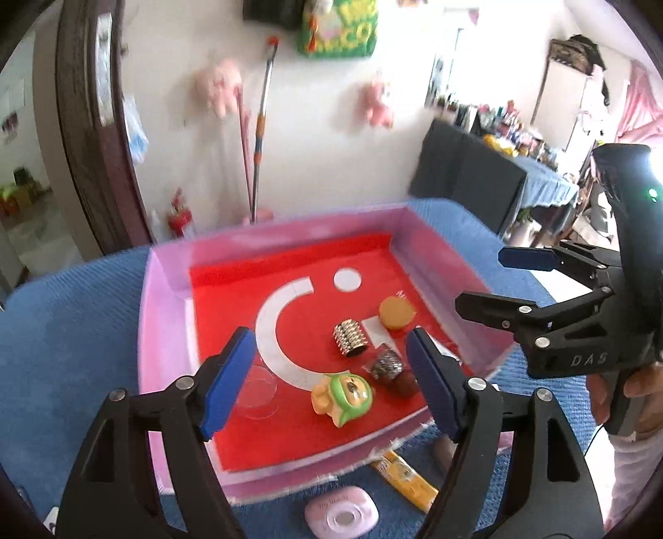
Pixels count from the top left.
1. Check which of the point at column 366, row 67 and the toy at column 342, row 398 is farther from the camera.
the point at column 366, row 67
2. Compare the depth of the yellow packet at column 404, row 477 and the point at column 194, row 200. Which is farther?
the point at column 194, row 200
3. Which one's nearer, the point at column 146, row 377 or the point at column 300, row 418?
the point at column 146, row 377
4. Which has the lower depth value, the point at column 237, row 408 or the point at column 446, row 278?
the point at column 237, row 408
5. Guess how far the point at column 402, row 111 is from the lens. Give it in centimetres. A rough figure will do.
114cm
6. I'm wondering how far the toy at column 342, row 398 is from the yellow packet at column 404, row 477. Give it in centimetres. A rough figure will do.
9cm
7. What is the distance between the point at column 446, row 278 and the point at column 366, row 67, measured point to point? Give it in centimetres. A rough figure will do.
111cm
